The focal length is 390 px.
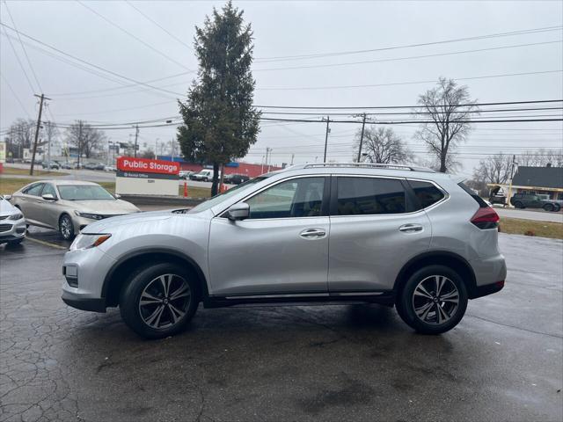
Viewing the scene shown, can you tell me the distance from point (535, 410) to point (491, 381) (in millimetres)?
429

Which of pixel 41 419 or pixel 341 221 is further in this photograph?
pixel 341 221

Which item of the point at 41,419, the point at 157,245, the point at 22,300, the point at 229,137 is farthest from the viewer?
the point at 229,137

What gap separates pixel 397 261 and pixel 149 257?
262 cm

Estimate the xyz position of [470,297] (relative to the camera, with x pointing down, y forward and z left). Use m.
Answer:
(0.99, 4.48, -2.16)

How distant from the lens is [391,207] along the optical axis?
173 inches

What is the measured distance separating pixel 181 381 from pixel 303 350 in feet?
4.12

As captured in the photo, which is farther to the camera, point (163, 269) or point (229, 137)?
point (229, 137)

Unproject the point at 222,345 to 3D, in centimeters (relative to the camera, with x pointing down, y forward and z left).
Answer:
(136, 395, 60)

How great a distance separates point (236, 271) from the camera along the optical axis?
400 cm

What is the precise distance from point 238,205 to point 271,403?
187cm

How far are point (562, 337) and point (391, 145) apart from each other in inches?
2464

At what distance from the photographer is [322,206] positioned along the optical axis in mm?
4258

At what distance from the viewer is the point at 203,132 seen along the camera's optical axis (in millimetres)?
27500

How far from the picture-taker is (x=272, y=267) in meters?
4.04

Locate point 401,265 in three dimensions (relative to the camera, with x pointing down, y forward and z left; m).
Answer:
(0.60, 4.25, -1.31)

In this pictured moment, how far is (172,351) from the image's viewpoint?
3.78 metres

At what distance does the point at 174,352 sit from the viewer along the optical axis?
3.76 m

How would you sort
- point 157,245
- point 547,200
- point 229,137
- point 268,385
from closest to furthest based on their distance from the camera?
point 268,385, point 157,245, point 229,137, point 547,200

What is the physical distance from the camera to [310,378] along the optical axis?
11.1 feet

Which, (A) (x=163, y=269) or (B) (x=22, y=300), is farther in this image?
(B) (x=22, y=300)

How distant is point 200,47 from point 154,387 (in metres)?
29.4

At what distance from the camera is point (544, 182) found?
186 ft
